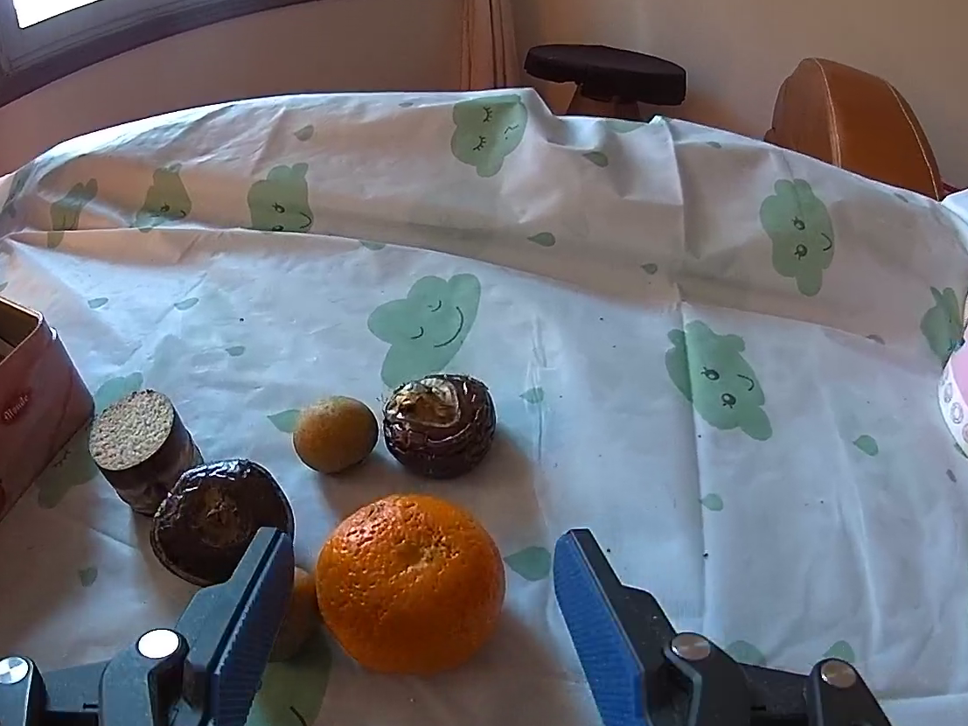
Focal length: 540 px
A graduated filter darkens the photo progressively toward its top edge. Which of the small brown fruit seen at (334,435) or the small yellowish fruit seen at (303,614) gets darkened more? The small brown fruit.
Does reaching the small brown fruit seen at (334,435) with the camera take a longer move than reaching the large orange seen at (413,583)? Yes.
Suppose the image is mirrored across its vertical midline. Is the small brown fruit seen at (334,435) then left or right of centre? Right.
Which way should the camera pan to push the small brown fruit seen at (334,435) further from the centre of the view, right or left? Right.
